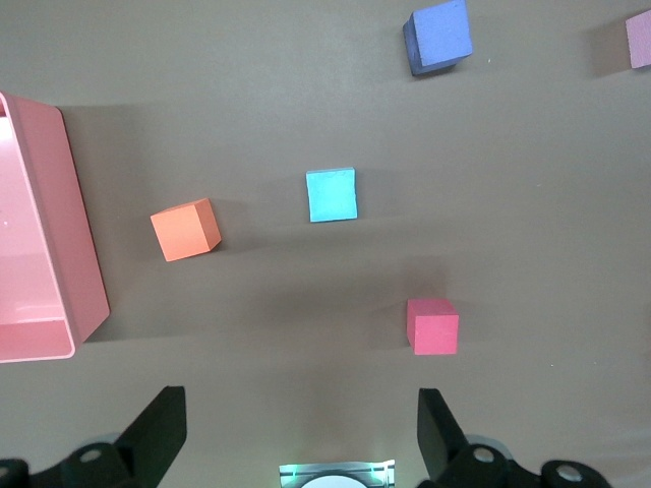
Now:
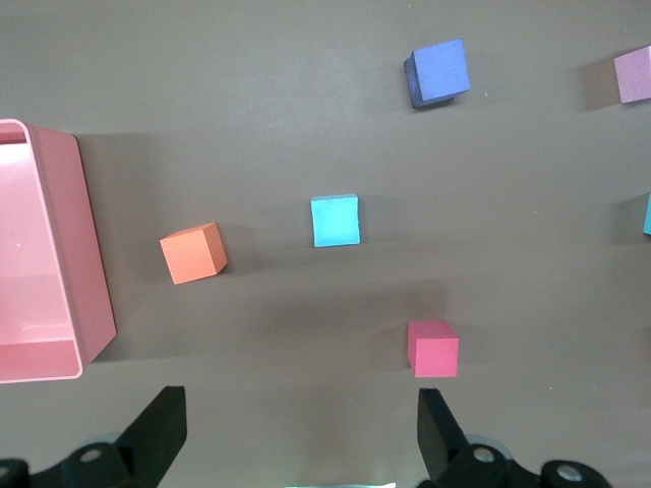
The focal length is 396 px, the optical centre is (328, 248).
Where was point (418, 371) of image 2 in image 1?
[417, 349]
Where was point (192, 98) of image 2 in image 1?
[181, 66]
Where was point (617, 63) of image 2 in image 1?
[629, 25]
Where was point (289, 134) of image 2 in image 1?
[283, 105]
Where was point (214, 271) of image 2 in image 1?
[207, 248]
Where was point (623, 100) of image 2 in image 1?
[633, 65]
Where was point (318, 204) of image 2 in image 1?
[314, 178]
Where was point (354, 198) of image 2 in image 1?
[351, 171]
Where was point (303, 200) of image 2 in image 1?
[298, 174]
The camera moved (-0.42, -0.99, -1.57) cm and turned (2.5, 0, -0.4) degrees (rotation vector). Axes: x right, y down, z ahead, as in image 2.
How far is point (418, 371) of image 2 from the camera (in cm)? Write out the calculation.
In image 1: (417, 349)
Lens distortion: small
With the camera's turn undone = (417, 349) rotated by (-2.5, 0, 0.4) degrees = (417, 368)
Disparity in y = 368 - 371 = -3 px, too small to triangulate
Depth by eye ~ 55.0 cm
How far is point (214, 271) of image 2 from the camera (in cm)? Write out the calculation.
In image 1: (207, 248)
Lens distortion: small
With the camera's turn undone = (207, 248) rotated by (-2.5, 0, 0.4) degrees = (207, 264)
Disparity in x = 207 - 214 = -7 px, too small to triangulate
Depth by eye ~ 51.6 cm
